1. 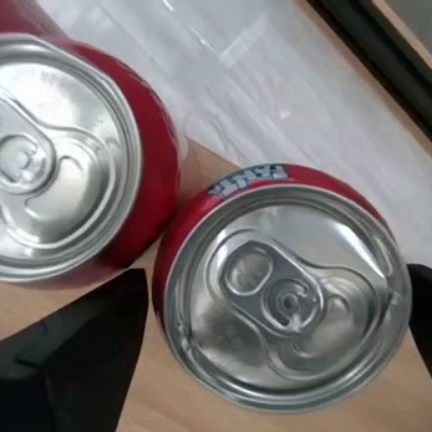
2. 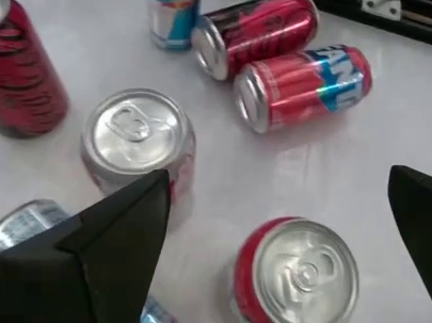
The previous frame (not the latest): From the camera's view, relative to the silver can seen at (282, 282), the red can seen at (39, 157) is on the left.
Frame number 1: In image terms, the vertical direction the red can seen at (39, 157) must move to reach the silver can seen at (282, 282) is down.
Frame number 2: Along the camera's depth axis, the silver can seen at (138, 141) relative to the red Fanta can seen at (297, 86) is closer.
